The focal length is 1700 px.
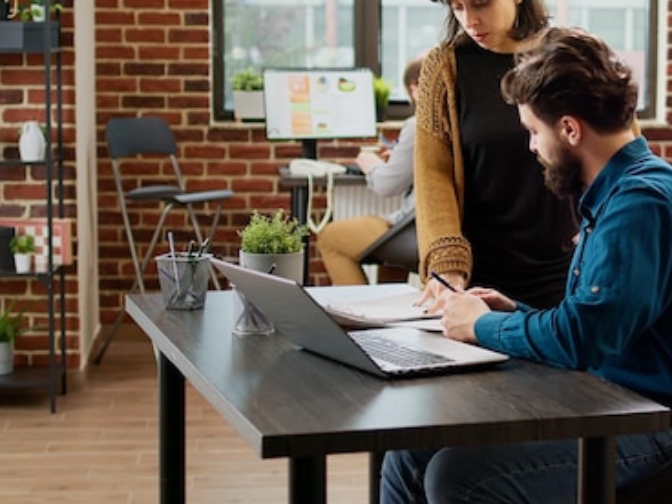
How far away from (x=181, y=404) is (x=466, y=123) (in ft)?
2.86

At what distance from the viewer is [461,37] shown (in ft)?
12.3

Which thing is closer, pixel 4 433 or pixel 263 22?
pixel 4 433

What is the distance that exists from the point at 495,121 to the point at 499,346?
92 centimetres

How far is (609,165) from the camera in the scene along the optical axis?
2.98 metres

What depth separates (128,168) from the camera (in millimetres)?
8297

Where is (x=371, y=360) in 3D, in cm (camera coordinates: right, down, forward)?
(6, 18, 274)

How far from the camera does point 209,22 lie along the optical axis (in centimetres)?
834

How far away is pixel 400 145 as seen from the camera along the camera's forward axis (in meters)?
6.29

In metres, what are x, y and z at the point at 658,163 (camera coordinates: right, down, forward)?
(0.56, -0.15, 2.93)

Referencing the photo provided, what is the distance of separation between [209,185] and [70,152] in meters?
1.62

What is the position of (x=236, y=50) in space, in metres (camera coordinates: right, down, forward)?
(-0.50, -1.02, 8.61)

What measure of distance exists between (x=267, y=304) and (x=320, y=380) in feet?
0.88

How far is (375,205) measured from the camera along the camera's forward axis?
7461 millimetres

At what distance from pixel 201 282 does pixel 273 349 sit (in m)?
0.44

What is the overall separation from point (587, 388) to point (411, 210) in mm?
3606

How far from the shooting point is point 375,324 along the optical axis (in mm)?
3151

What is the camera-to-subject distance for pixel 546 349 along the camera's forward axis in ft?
9.26

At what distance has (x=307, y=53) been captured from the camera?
8.66 m

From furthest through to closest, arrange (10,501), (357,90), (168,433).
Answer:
1. (357,90)
2. (10,501)
3. (168,433)

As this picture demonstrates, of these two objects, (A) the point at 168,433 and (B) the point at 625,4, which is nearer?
(A) the point at 168,433

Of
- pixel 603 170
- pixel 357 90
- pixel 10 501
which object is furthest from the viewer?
pixel 357 90

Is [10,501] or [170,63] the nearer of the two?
[10,501]
